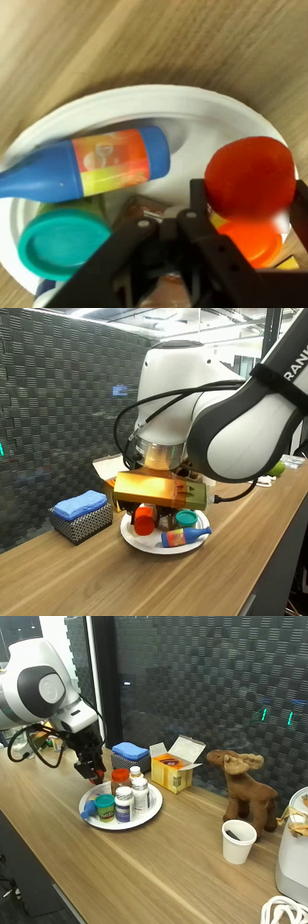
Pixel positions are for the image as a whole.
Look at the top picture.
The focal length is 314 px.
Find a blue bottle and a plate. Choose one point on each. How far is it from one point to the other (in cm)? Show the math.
Blue bottle: pixel (60, 171), depth ≈ 16.2 cm
Plate: pixel (155, 100), depth ≈ 17.1 cm
Offset in the image plane ≈ 6.1 cm
Depth offset = 17.1 - 16.2 = 0.9 cm
Straight-line distance = √(offset in the image plane² + depth offset²) = √(6.1² + 0.9²) = 6.2 cm
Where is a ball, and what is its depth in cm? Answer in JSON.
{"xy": [251, 177], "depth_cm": 14.8}
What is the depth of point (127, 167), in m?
0.175
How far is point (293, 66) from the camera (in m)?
0.200
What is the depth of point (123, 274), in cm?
9.3
